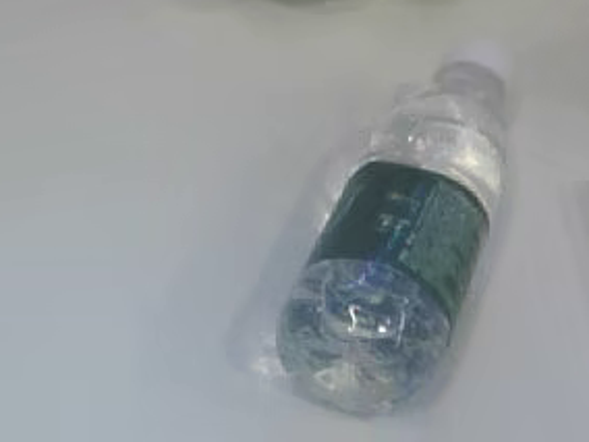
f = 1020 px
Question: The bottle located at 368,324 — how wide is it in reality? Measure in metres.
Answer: 0.057

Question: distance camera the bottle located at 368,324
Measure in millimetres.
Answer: 351

